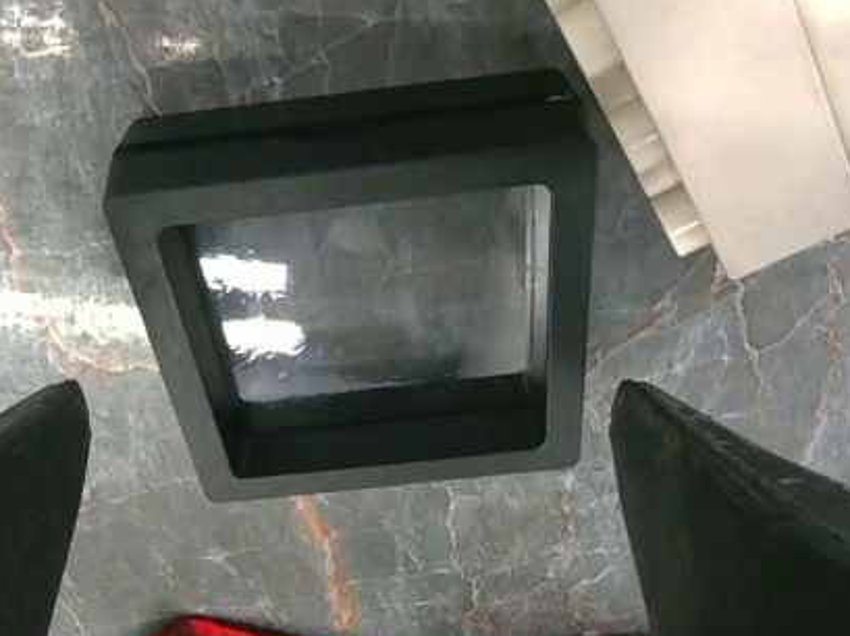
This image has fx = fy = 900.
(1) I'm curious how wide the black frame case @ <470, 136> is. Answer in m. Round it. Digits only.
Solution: 0.07
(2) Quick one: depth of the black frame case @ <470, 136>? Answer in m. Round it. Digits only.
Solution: 0.13
